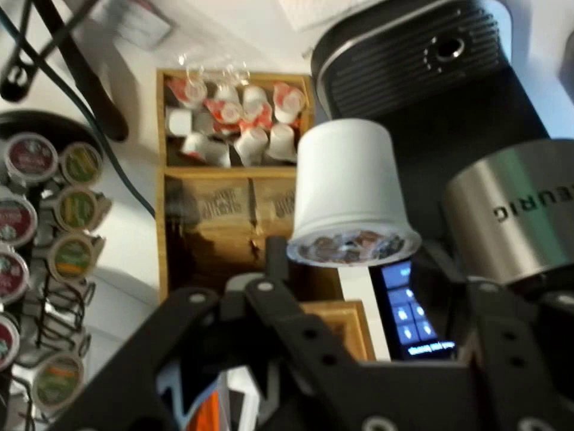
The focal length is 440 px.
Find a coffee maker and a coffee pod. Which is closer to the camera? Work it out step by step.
Coffee maker: at (540, 206), depth ≈ 28.7 cm
Coffee pod: at (352, 173), depth ≈ 16.0 cm
Depths: 16.0 < 28.7
Closer to the camera: coffee pod
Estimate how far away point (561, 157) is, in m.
0.30
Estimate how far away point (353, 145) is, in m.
0.17
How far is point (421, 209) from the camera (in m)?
0.45
